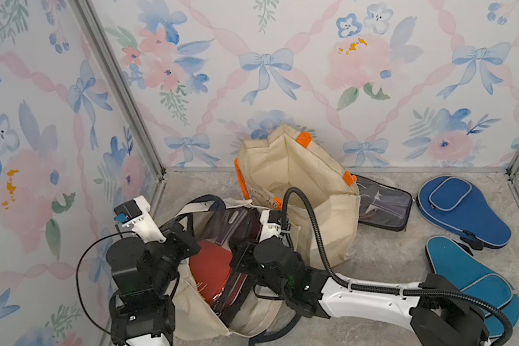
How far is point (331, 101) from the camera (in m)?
1.072
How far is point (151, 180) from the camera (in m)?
1.255
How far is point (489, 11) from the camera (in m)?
0.883
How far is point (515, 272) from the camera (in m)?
0.999
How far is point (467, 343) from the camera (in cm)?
53.2
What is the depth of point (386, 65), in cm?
98.7
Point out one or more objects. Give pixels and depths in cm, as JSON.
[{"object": "blue paddle case", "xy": [456, 203], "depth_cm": 108.3}, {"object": "black paddle case", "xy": [380, 205], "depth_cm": 110.6}]
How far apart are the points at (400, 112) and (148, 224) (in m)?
0.774
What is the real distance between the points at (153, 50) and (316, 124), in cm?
47.9
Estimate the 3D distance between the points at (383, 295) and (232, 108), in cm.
75.7
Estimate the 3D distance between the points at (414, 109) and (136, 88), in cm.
79.2
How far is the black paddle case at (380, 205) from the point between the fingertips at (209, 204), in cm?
54.4
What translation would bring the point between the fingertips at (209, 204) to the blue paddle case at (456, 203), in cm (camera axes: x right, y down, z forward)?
62.3, -0.5, 33.9
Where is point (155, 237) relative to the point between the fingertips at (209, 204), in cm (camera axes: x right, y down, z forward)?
-6.7, 5.9, -9.3
